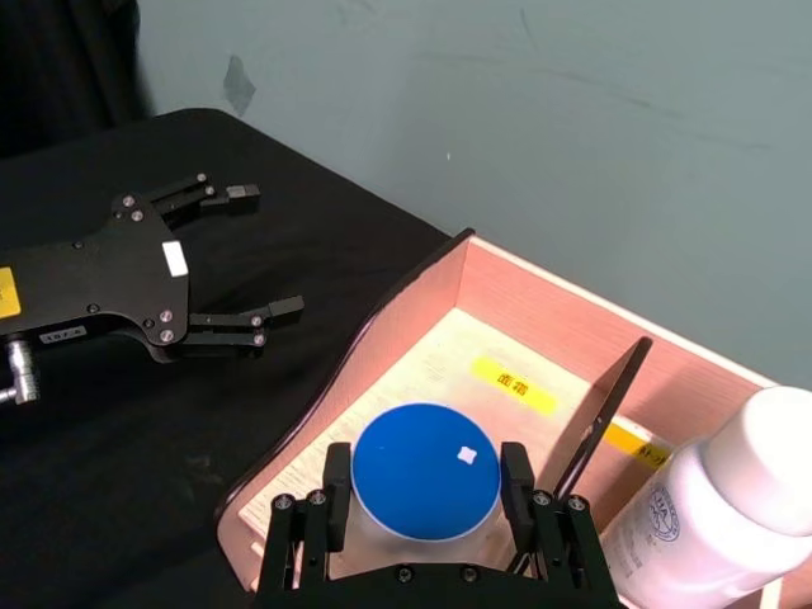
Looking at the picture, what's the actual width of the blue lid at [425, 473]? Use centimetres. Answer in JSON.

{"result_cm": 4.7}

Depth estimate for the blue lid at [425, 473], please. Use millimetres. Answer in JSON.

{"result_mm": 157}

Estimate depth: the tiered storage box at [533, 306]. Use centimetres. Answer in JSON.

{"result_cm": 27.7}

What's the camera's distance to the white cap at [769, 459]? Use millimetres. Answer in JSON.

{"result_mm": 131}

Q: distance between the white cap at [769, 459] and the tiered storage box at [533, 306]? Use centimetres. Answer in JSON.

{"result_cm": 15.3}

